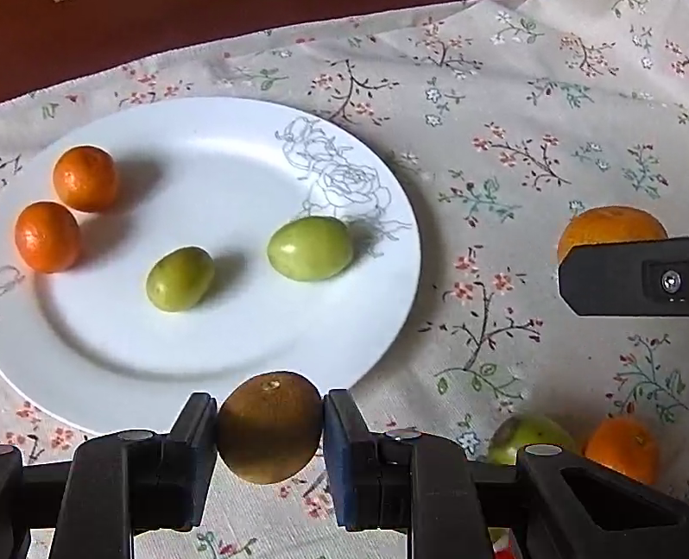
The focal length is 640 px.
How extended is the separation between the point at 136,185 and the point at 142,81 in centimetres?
8.9

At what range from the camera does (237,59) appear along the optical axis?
387 millimetres

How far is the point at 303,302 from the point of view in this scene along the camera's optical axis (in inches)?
10.91

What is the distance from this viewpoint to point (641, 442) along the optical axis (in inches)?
8.73

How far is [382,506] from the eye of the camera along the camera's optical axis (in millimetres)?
109

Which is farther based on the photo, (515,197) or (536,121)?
(536,121)

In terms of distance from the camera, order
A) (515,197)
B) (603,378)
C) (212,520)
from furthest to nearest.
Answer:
(515,197) → (603,378) → (212,520)

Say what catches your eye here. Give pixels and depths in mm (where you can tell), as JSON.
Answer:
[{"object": "floral tablecloth", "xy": [577, 141], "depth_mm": 375}, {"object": "small orange", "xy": [622, 447], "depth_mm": 221}, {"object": "brown kiwi", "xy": [269, 424], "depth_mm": 147}, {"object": "white plate", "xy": [187, 338], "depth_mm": 260}, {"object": "green fruit", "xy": [527, 436]}]

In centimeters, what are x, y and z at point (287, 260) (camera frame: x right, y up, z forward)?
(-2.4, 0.8, 26.9)

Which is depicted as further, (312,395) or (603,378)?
(603,378)

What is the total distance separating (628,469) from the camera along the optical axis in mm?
217

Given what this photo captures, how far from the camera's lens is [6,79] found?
13.31 inches

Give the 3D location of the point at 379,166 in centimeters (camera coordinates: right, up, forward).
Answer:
(1.8, 5.6, 32.1)

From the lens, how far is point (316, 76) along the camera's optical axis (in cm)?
37.5

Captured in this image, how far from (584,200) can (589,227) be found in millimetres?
176

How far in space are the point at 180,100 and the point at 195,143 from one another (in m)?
0.032

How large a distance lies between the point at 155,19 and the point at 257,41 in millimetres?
69

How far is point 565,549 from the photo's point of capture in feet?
0.238
